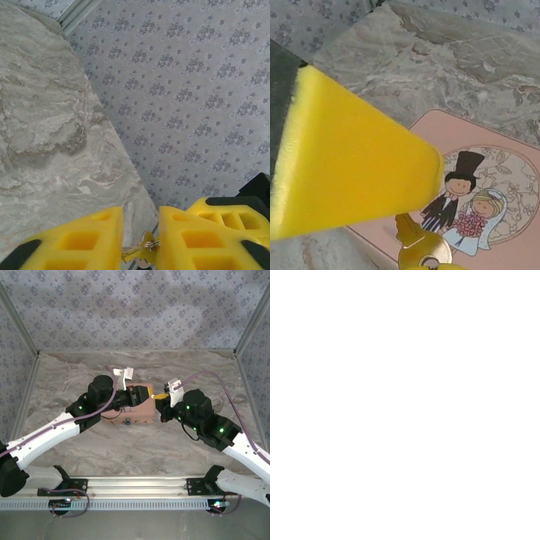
Pixel (439,35) lies at roughly 730 mm from the camera.
A straight line from pixel (523,56) to the key at (424,245) would be 584 mm long.
The camera sees the key at (424,245) at a depth of 102 mm.
